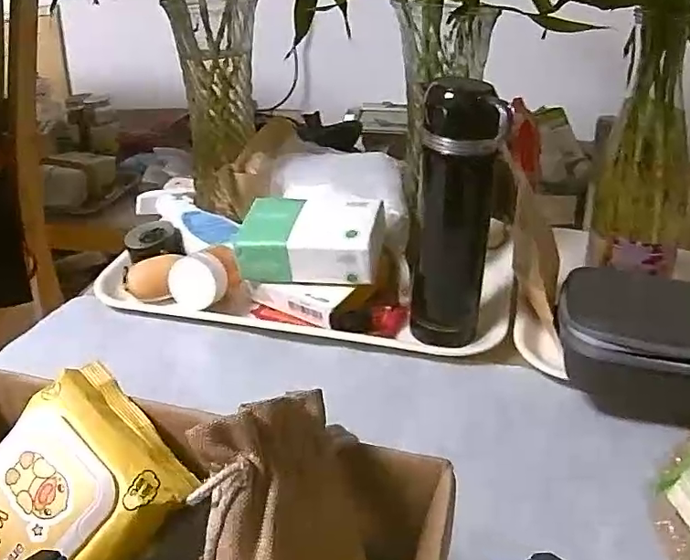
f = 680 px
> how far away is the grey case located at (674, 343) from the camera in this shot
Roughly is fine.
49 cm
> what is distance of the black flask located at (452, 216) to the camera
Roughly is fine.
57 cm
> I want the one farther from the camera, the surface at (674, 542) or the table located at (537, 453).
the table located at (537, 453)
